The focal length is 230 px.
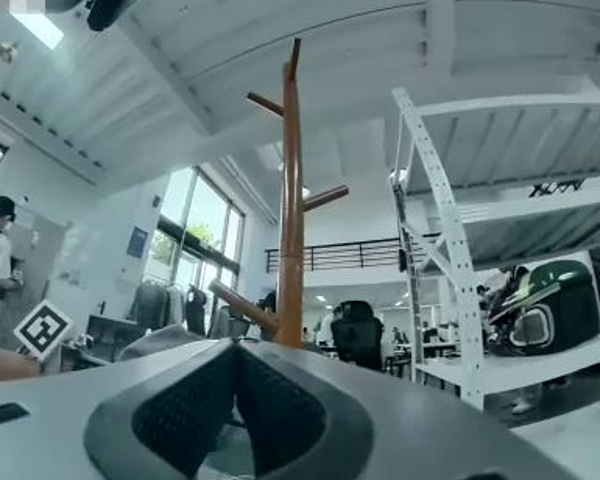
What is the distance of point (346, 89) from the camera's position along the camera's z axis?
1.66m

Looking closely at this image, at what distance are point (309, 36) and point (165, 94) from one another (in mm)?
1175

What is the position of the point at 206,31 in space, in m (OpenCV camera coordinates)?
(-0.573, -1.459, 1.187)

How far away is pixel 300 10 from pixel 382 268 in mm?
6239

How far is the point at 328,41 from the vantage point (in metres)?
1.38

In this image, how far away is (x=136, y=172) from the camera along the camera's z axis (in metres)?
2.19

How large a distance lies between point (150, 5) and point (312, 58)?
1.23 m

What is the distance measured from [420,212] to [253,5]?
7114 millimetres

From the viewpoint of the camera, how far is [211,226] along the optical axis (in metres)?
5.42

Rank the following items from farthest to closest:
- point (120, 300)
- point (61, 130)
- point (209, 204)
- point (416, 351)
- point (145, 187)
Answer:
point (209, 204)
point (145, 187)
point (120, 300)
point (61, 130)
point (416, 351)

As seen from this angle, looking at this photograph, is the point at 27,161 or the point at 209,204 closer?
the point at 27,161

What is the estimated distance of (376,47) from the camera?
4.718ft

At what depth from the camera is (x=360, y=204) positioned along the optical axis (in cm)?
691.0

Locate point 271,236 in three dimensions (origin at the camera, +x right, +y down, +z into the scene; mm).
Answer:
(-917, -122, 7796)

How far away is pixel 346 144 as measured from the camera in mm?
4728

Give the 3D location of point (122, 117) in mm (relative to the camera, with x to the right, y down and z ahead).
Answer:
(-1728, -1230, 1714)

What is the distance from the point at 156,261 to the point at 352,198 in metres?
5.48

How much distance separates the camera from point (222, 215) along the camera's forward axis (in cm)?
585.8

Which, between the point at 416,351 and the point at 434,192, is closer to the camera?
the point at 434,192

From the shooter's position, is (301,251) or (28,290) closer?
(301,251)

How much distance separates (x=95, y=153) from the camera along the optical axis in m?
2.10

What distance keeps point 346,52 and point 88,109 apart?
2.49m

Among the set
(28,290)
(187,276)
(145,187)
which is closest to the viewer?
(28,290)
